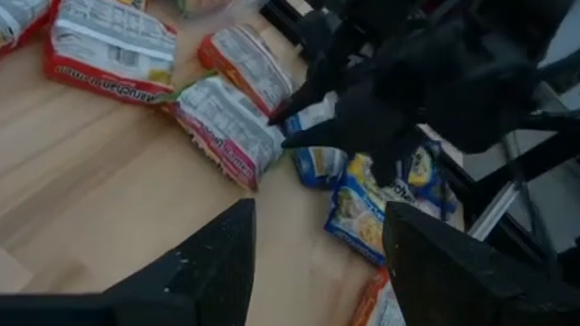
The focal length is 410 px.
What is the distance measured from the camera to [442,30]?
312 millimetres

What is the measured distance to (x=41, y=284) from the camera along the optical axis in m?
0.281

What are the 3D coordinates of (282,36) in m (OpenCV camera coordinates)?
(-0.013, -0.219, 0.698)

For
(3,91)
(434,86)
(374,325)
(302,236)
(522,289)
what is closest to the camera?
(522,289)

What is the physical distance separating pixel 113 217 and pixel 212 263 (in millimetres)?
301

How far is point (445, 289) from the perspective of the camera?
0.242 ft

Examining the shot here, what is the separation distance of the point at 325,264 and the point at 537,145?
17.38 inches

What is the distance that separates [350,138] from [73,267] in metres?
0.238

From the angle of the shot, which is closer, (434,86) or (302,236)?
(434,86)

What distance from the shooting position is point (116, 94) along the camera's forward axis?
15.59 inches

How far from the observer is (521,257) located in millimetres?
789

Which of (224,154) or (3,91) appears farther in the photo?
(224,154)

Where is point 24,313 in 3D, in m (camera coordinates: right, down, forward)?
(-0.023, 0.013, 0.035)

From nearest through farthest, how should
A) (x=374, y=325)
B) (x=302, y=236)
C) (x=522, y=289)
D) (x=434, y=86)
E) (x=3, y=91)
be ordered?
(x=522, y=289) < (x=434, y=86) < (x=3, y=91) < (x=374, y=325) < (x=302, y=236)

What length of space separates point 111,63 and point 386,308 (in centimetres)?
36.5

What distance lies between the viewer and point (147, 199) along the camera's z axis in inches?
14.46

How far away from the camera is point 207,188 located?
0.417 meters

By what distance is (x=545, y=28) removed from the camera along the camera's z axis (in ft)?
0.995

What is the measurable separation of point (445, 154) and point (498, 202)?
0.445 ft

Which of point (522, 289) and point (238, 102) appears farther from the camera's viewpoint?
point (238, 102)

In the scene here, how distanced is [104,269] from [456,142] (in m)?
0.280

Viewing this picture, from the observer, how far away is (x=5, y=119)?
1.068 ft

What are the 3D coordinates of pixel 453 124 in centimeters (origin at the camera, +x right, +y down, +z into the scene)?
(11.6, -2.8, 29.1)
